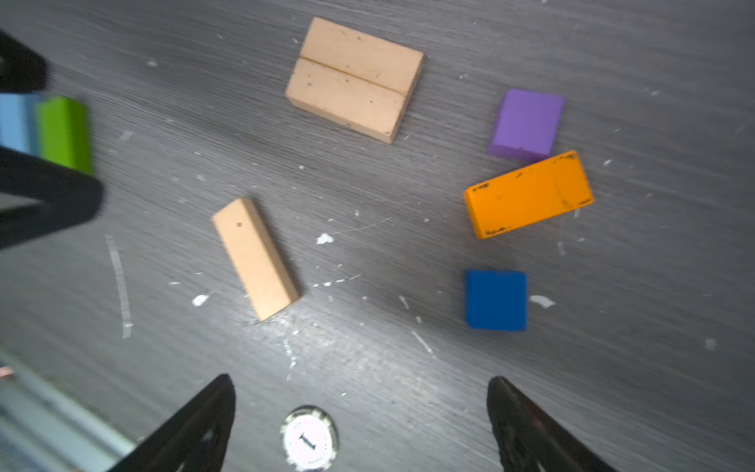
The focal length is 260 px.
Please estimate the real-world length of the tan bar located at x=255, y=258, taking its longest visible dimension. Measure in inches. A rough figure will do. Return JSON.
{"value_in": 3}
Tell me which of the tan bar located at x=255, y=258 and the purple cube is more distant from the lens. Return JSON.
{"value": "tan bar"}
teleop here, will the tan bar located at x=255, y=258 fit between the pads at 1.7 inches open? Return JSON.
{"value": true}
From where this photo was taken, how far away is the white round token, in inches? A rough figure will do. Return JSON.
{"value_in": 7}
